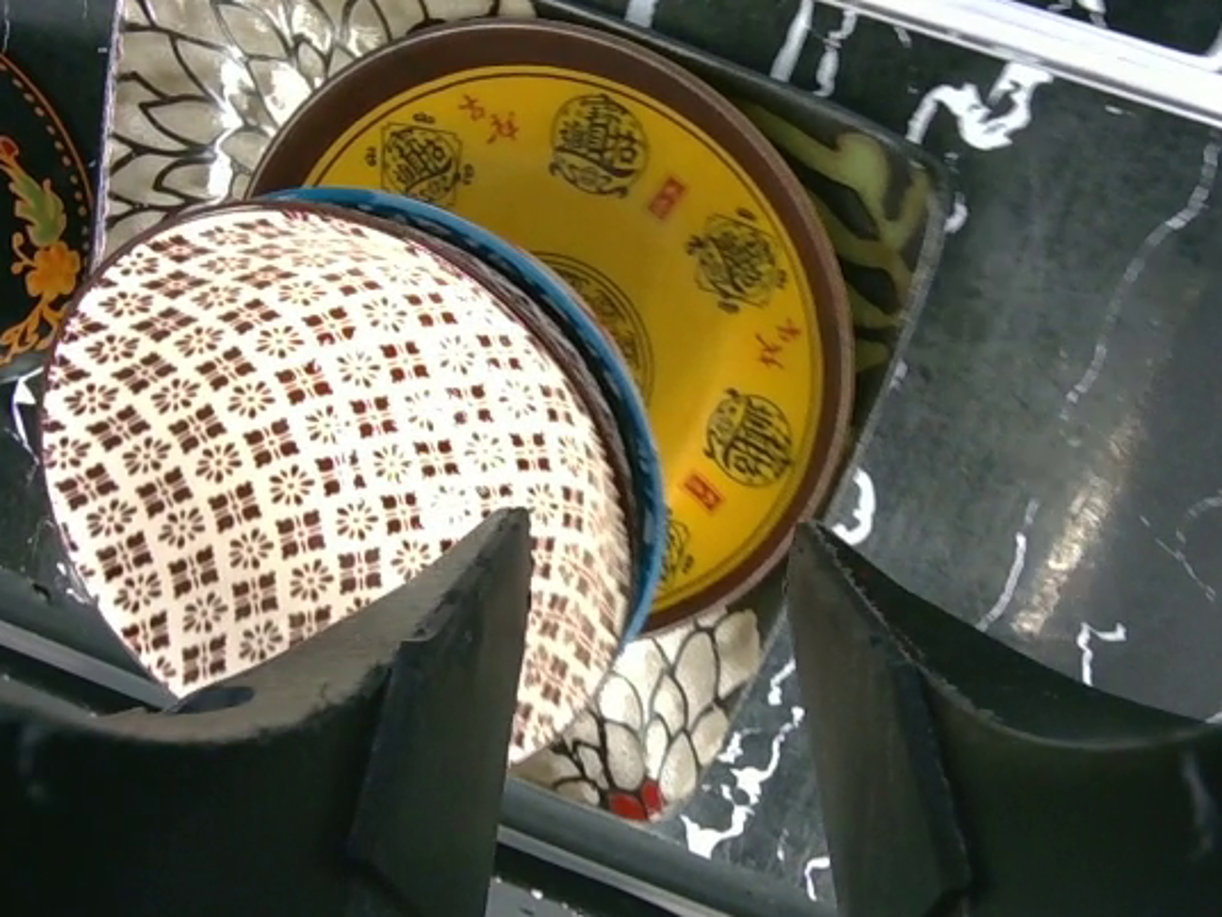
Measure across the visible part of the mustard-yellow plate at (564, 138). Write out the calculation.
Physical size ≈ 13.8 cm
Edges: (399, 44), (817, 506)
Size in pixels = √((817 - 399)² + (506 - 44)²) = 623 px
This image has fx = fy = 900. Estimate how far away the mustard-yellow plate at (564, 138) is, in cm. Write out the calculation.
Distance = focal length · physical size / size in pixels = 900 · 13.8 / 623 = 19.9 cm
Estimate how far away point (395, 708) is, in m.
0.078
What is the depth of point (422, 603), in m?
0.103
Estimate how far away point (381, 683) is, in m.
0.081
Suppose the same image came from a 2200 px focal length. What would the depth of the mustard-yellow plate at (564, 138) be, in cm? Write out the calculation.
Distance = focal length · physical size / size in pixels = 2200 · 13.8 / 623 = 48.7 cm
